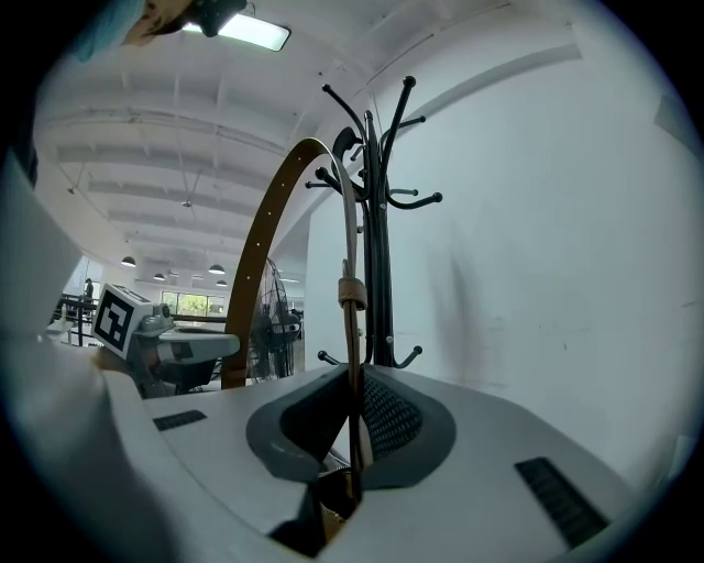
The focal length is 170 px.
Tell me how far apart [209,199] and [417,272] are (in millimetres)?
4471

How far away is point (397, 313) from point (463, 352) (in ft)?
0.979

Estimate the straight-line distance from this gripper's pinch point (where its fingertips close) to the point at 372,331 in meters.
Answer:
0.190

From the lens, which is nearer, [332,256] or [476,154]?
[476,154]

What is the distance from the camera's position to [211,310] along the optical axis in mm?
5013

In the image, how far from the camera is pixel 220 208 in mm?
3151

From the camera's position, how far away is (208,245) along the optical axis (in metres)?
4.464

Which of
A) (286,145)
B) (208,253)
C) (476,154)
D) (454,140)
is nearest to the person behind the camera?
(476,154)

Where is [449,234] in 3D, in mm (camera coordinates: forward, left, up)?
(547, -349, 175)

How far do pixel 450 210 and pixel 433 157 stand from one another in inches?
11.96

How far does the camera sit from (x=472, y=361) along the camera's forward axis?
432 millimetres

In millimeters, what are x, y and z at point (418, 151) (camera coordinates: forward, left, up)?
(678, -325, 663)

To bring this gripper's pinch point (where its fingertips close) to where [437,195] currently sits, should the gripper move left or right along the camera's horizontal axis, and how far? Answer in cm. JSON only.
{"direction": "right", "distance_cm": 17.9}

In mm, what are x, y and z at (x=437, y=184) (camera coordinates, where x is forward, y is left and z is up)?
(596, -350, 414)

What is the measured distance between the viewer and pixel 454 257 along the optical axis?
52.4 centimetres

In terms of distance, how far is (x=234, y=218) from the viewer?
142.40 inches

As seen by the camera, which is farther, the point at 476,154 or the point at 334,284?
the point at 334,284

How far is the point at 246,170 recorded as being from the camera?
2.438m

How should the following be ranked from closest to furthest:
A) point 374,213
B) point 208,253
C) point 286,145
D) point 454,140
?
point 374,213, point 454,140, point 286,145, point 208,253

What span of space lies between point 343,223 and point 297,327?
0.742m

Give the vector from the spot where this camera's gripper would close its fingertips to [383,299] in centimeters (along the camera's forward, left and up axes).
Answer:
(17.6, -5.8, 2.4)

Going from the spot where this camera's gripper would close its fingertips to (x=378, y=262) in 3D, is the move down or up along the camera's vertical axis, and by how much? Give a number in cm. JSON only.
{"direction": "up", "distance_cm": 9.0}

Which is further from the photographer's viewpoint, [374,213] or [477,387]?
[477,387]

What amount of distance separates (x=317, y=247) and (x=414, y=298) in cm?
101.0

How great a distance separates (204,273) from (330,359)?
6.904 metres

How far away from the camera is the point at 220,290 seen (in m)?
5.283

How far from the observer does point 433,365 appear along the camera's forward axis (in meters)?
0.528
